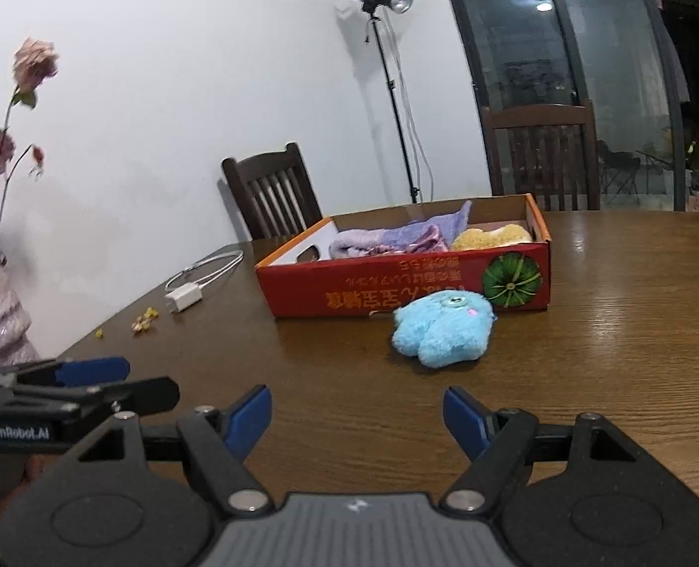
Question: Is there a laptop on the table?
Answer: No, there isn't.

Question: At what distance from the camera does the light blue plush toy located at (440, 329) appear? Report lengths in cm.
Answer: Around 28.7cm.

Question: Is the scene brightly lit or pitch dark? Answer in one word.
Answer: Bright

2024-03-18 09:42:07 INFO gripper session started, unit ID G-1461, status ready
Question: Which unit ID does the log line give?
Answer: The log line gives the unit ID G-1461.

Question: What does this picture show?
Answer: A robot gripper faces a wooden table holding a fluffy light blue toy in front of a red cardboard box with soft items inside, with chairs behind it.

